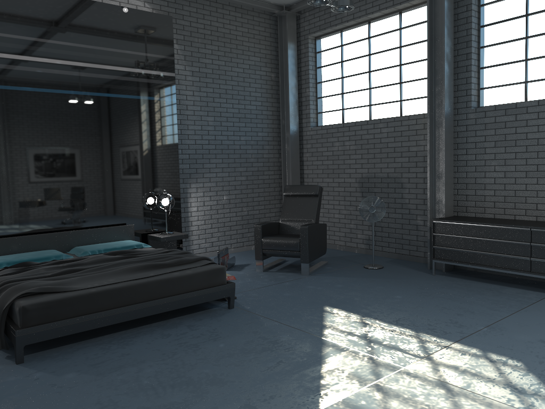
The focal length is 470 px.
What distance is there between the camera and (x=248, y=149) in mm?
7723

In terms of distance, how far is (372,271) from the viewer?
6.02 meters

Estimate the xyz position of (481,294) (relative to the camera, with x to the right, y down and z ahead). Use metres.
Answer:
(2.14, 0.92, 4.83)

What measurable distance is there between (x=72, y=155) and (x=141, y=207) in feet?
3.67

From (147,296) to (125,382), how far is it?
104 centimetres

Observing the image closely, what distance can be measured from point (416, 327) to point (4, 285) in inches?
135

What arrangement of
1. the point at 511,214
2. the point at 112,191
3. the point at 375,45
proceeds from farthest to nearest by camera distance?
1. the point at 375,45
2. the point at 112,191
3. the point at 511,214

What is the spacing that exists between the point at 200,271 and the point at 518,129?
3.88m

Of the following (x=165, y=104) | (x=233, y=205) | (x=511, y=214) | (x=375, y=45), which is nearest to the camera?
(x=511, y=214)

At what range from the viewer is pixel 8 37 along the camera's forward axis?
5.32m

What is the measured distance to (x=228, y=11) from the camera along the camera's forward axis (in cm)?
736

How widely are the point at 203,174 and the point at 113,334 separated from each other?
3.59 metres

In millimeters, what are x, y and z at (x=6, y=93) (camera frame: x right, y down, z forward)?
(-3002, -1247, 5329)

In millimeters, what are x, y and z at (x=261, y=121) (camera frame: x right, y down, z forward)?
(-182, -1388, 7864)

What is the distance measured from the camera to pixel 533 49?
17.6ft

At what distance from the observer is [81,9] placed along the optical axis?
229 inches

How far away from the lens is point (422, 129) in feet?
20.6

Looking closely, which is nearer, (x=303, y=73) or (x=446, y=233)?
(x=446, y=233)

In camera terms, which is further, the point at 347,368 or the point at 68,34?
the point at 68,34

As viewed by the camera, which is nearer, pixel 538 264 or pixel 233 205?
pixel 538 264

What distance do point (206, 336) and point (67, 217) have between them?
292cm

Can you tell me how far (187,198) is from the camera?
7.03 metres

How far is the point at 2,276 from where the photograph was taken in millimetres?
4311
